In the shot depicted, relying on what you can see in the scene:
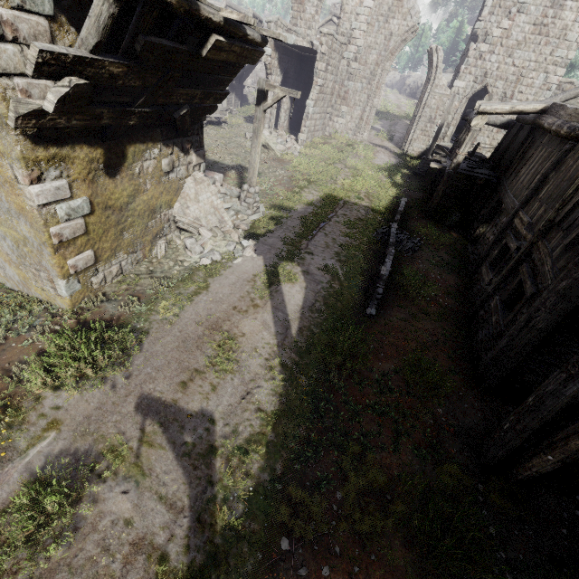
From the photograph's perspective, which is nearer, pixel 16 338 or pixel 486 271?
pixel 16 338

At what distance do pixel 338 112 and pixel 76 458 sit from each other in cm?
2686

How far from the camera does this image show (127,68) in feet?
16.8

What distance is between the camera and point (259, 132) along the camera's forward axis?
10.4m

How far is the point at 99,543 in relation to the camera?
399 centimetres

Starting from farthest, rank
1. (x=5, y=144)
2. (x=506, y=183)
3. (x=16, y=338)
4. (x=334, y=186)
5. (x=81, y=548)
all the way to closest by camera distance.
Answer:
1. (x=334, y=186)
2. (x=506, y=183)
3. (x=16, y=338)
4. (x=5, y=144)
5. (x=81, y=548)

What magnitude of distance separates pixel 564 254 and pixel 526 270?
42.8 inches

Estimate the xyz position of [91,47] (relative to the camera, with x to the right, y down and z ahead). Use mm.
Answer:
(-3006, -3680, 4402)

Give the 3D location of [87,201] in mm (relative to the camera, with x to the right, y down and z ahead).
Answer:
(-4496, -1961, 6438)

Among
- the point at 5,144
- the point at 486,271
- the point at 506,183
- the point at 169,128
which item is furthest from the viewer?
the point at 506,183

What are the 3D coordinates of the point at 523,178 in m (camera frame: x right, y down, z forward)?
(8.55, -4.05, 10.58)

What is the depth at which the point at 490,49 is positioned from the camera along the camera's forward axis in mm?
19234

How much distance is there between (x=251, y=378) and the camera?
6332 mm

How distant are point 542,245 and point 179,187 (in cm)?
1042

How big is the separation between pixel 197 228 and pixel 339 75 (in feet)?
67.2

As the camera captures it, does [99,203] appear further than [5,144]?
Yes

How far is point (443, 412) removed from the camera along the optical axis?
21.6ft

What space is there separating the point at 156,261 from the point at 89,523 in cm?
664

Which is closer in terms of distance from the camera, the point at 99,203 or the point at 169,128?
the point at 99,203

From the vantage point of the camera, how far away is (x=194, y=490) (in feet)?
15.1

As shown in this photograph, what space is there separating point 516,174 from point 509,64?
14220 millimetres

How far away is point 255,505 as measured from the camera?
4.66 metres

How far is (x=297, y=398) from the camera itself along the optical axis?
6.16 m
